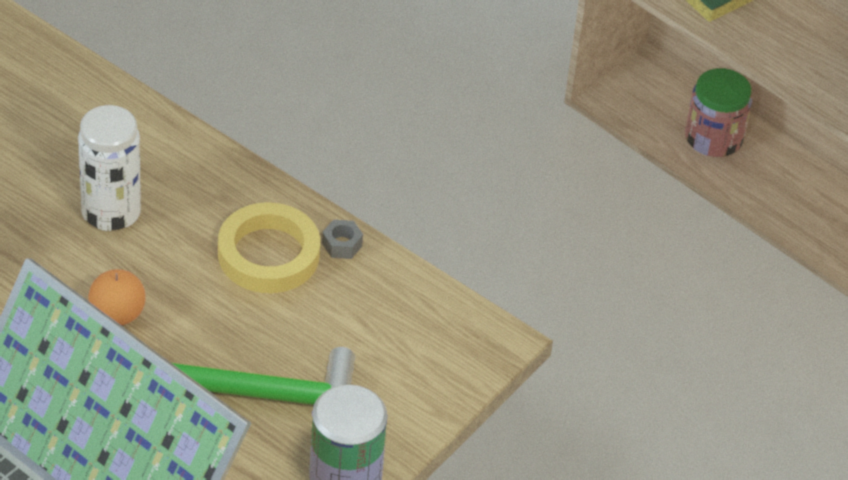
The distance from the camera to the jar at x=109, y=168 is 2.99 meters.
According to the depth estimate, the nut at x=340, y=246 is 3.06 meters from the camera.
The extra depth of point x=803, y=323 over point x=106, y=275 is 0.99 meters.
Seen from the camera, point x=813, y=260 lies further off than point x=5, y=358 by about 1.18 meters.
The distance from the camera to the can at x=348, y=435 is 2.77 meters.
